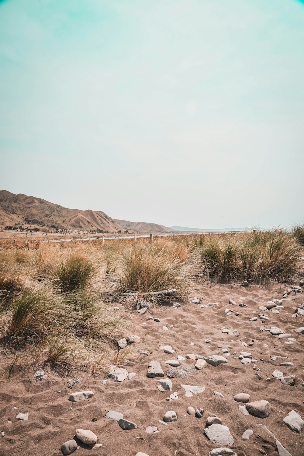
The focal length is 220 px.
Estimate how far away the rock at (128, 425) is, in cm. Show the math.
Opposite edges: (118, 420), (136, 428)
Physical size ~ 15.5 cm
Apparent size = sqrt((136 - 118)**2 + (428 - 420)**2) = 20 px
Depth = focal length * physical size / apparent size = 220 * 15.5 / 20 = 170.5 cm
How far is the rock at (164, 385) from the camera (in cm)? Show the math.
Opposite edges: (157, 387), (171, 387)
Physical size ~ 14.2 cm
Apparent size = 171 - 157 = 14 px
Depth = focal length * physical size / apparent size = 220 * 14.2 / 14 = 223.1 cm
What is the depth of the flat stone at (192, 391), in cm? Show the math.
Opposite edges: (180, 385), (205, 387)
Physical size ~ 24.5 cm
Apparent size = sqrt((205 - 180)**2 + (387 - 385)**2) = 25 px
Depth = focal length * physical size / apparent size = 220 * 24.5 / 25 = 215.6 cm
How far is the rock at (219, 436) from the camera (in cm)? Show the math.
Opposite edges: (204, 429), (233, 442)
Physical size ~ 24.1 cm
Apparent size = sqrt((233 - 204)**2 + (442 - 429)**2) = 32 px
Depth = focal length * physical size / apparent size = 220 * 24.1 / 32 = 165.7 cm
